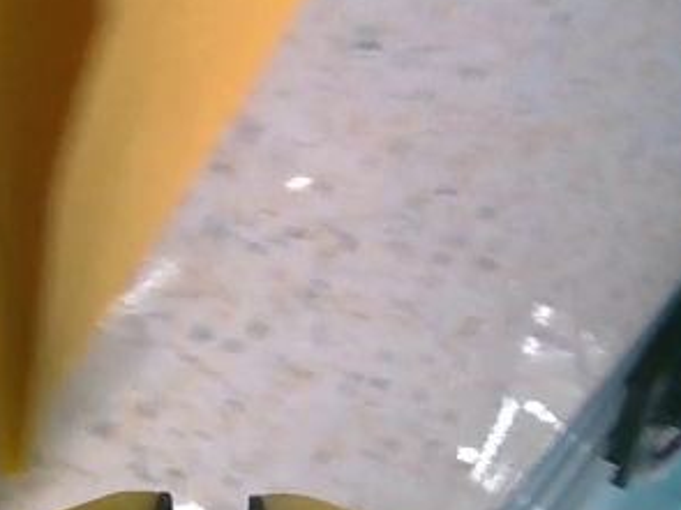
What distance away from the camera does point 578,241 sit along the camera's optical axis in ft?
0.75

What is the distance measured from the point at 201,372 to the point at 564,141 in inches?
4.19

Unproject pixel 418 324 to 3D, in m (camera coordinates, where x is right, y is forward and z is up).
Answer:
(0.014, 0.167, -0.012)

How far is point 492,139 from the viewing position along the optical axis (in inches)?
6.32

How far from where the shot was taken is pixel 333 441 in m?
0.16

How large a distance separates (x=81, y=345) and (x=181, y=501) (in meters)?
0.04

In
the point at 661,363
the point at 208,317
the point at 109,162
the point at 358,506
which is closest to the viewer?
the point at 109,162

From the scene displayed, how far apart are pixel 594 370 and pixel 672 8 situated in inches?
5.07

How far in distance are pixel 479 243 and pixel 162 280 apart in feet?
0.29

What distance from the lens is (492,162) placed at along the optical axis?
6.49 inches

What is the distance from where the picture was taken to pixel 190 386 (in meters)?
0.11

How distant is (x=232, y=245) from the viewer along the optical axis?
4.26 inches

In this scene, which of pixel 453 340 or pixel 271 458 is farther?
pixel 453 340

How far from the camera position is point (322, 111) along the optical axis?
0.370 feet

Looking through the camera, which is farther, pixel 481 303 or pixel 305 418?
pixel 481 303

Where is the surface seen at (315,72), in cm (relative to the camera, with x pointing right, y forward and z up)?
(-0.3, 10.8, 2.2)

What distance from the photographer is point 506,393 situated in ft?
0.77

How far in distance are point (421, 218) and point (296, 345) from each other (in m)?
0.03

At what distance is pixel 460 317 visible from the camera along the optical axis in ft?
0.60

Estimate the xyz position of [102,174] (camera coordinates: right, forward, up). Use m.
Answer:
(-0.023, 0.083, 0.008)

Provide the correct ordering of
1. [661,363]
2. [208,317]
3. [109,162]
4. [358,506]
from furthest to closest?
[661,363]
[358,506]
[208,317]
[109,162]

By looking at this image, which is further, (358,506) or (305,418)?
(358,506)
